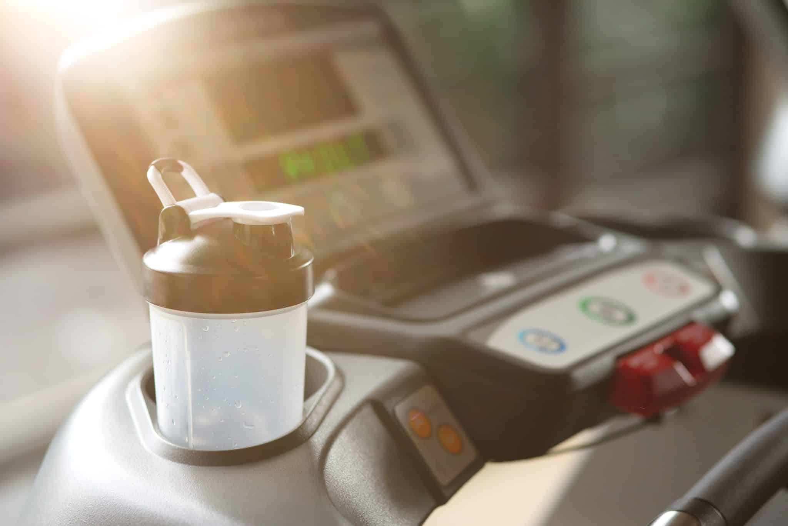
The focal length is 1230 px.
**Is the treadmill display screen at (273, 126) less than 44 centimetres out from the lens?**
no

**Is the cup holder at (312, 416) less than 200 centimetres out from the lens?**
yes

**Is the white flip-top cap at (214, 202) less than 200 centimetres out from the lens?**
yes

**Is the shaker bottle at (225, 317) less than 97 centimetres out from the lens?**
yes

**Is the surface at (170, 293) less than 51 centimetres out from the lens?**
no

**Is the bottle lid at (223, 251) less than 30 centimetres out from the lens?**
no

